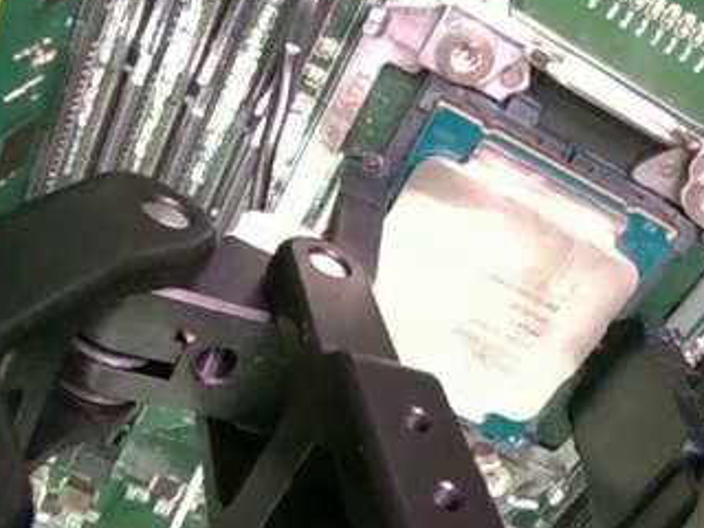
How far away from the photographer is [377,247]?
0.124 meters

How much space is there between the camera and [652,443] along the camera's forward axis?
0.124 m

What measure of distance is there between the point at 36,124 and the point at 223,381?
0.201 feet

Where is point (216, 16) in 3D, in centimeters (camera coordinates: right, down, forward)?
(-2.0, -3.7, 13.9)

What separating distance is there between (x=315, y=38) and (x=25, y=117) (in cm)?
4.5

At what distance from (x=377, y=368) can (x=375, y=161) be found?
0.203ft

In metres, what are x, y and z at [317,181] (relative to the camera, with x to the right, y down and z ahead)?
(-0.005, -0.014, 0.150)

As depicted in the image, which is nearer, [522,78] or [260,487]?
[260,487]

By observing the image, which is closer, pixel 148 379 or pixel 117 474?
pixel 148 379

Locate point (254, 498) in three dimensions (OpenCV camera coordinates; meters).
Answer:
(-0.011, 0.027, 0.099)

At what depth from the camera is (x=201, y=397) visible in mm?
105

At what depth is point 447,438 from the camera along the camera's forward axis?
0.083m

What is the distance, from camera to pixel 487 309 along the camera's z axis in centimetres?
14.9

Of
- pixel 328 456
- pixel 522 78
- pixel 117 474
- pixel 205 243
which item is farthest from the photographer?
pixel 117 474

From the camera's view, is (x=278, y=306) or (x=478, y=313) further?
(x=478, y=313)

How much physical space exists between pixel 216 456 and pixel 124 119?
2.55 inches

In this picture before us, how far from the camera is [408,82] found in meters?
0.140

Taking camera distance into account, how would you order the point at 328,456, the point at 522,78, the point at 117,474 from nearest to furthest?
1. the point at 328,456
2. the point at 522,78
3. the point at 117,474

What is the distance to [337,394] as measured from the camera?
3.38 inches

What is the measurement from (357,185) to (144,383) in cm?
5.0

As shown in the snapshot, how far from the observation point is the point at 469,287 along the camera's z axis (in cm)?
14.8

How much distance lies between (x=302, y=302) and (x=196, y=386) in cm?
1.6

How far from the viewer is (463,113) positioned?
0.452ft
